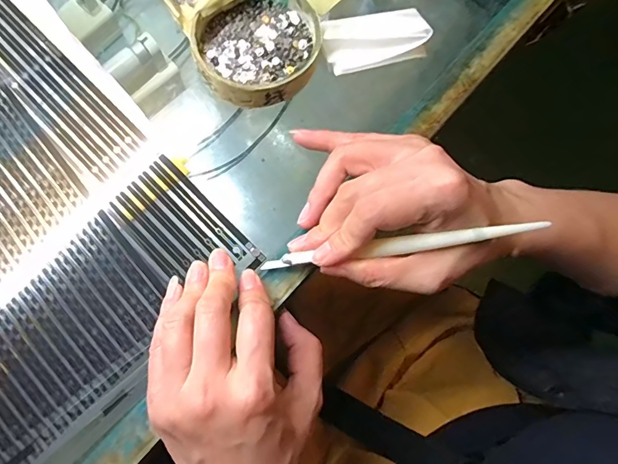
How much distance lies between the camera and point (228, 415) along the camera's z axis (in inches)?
7.89

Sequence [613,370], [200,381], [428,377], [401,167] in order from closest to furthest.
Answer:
1. [200,381]
2. [401,167]
3. [613,370]
4. [428,377]

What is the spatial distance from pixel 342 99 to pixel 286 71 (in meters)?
0.19

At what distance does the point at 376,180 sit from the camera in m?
0.24

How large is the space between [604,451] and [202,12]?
16.42 inches

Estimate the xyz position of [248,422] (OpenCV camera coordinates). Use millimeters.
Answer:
(-30, 91, 203)

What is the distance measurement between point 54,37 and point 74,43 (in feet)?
0.05

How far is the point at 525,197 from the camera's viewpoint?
279mm

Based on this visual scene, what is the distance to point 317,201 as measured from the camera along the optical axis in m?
0.26

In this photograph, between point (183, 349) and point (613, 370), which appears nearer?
point (183, 349)

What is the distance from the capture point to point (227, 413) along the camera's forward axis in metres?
0.20

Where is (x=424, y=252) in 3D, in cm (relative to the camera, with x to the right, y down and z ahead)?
(6.1, 1.1, 24.5)

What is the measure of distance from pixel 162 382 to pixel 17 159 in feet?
0.56

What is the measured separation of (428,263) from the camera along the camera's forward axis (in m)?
0.25

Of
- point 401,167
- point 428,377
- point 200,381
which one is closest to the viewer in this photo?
point 200,381

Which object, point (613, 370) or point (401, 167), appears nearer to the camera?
point (401, 167)

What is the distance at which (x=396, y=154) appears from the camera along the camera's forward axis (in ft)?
0.83

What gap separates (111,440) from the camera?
23.4 centimetres

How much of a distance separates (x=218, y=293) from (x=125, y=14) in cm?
41.6

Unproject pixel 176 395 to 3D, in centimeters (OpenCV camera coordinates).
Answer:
(-6.6, 8.0, 20.3)

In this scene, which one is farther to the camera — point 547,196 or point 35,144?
point 547,196

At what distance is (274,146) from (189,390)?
31.1 cm

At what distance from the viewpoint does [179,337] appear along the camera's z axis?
0.21 metres
